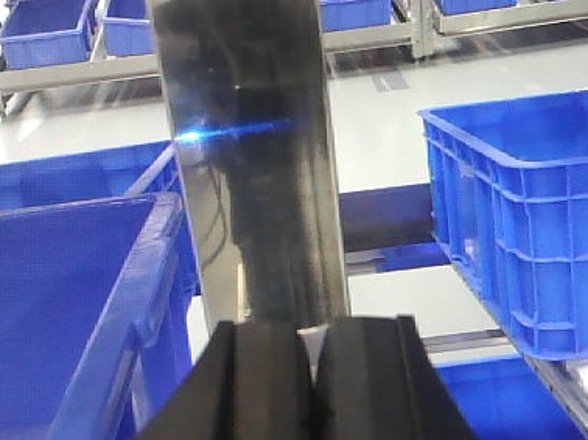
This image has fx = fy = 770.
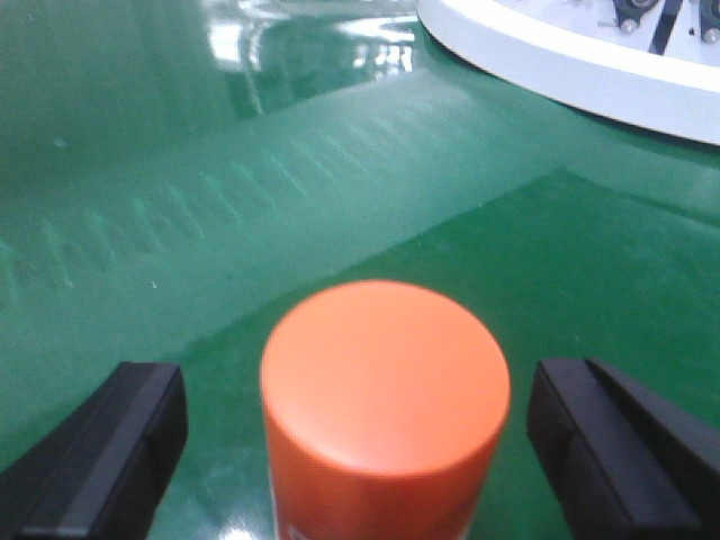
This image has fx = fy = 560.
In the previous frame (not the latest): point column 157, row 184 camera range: 763 millimeters
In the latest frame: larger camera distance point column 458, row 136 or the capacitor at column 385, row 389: point column 458, row 136
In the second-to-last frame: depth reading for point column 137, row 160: 946 millimeters
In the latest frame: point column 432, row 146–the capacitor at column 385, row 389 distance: 260 millimeters
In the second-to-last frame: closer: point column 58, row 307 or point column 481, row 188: point column 58, row 307
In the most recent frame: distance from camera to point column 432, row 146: 336 millimeters
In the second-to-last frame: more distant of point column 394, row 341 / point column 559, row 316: point column 559, row 316
